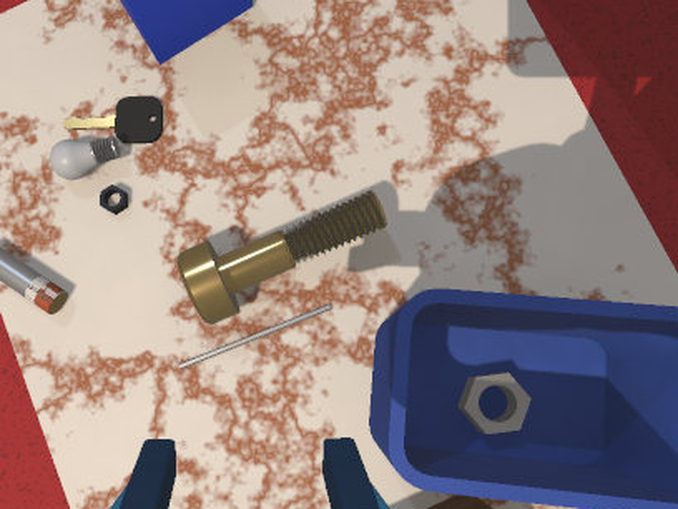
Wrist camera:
What is the direct line distance between the bolt located at [271, 255] and the battery located at [20, 278]? 13.0 cm
How far does the camera sit from the bin located at [580, 410]? 27.9 cm
What's the range from the camera to the nut located at [512, 403]? 27.1 cm
What's the spatial distance between the bulb located at [82, 157] and point [605, 238]? 26.3 cm
The key located at [128, 120] — depth? 30.3 cm
